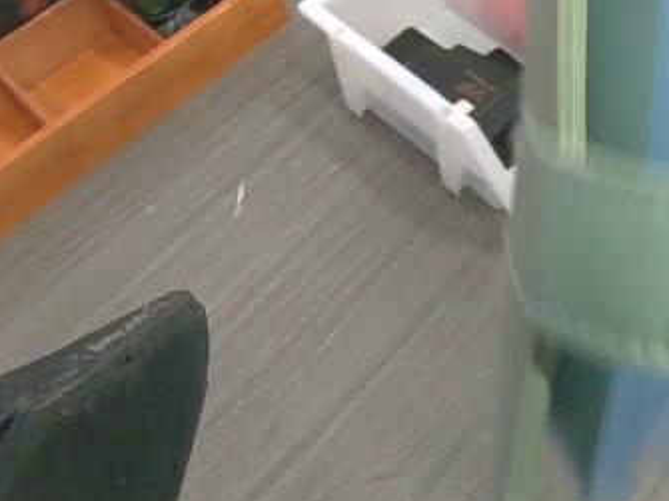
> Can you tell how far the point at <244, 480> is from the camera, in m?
~0.47 metres
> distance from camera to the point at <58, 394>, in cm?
~11 centimetres
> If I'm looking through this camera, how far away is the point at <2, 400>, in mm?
~104 millimetres
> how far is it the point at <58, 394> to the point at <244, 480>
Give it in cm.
~37 centimetres
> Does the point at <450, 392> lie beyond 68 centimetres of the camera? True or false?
false
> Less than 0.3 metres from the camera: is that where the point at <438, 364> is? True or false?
false
